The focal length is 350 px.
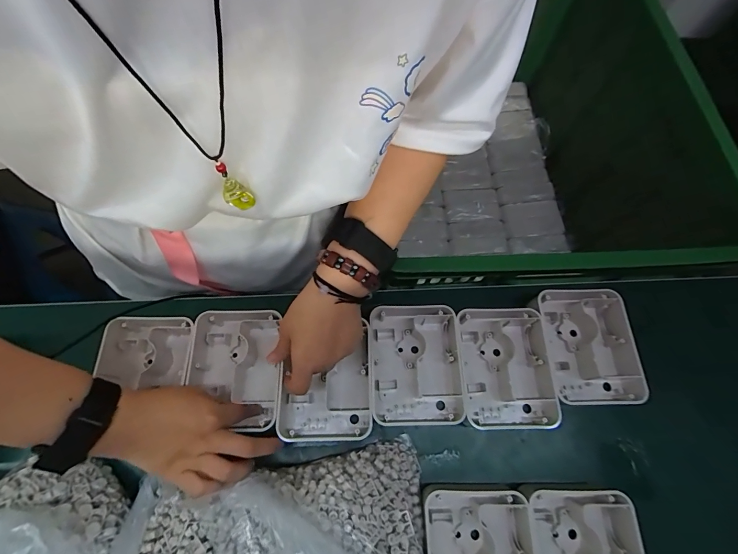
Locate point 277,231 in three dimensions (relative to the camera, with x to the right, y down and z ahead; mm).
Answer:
(-89, -44, 341)

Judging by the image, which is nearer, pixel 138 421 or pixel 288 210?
pixel 288 210

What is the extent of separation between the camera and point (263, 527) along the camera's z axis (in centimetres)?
29.4

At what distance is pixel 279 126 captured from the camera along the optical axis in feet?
0.64

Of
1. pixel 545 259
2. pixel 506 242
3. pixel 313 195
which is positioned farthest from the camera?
pixel 506 242

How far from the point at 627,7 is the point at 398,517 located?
2.712 ft

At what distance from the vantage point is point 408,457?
37.7 cm

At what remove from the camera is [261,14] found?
0.474 ft

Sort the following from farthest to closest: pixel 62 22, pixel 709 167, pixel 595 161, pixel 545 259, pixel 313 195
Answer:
pixel 595 161 > pixel 709 167 > pixel 545 259 > pixel 313 195 > pixel 62 22

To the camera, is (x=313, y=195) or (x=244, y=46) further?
(x=313, y=195)

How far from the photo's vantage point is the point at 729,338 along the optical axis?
468mm

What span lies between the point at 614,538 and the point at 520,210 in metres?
0.61

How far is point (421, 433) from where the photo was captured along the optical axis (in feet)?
1.30

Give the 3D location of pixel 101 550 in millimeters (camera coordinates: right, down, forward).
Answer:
(-229, 234, 303)

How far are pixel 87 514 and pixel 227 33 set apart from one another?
40.4cm

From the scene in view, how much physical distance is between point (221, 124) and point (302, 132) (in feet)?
0.14

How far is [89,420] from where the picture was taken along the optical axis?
27.2cm

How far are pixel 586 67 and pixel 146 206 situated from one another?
776 millimetres

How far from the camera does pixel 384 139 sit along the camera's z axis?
217 millimetres

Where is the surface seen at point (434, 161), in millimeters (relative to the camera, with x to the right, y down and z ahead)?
(56, -99, 302)

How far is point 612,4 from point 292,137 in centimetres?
73.3

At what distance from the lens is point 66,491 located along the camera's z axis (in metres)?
0.33

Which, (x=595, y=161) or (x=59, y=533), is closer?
(x=59, y=533)
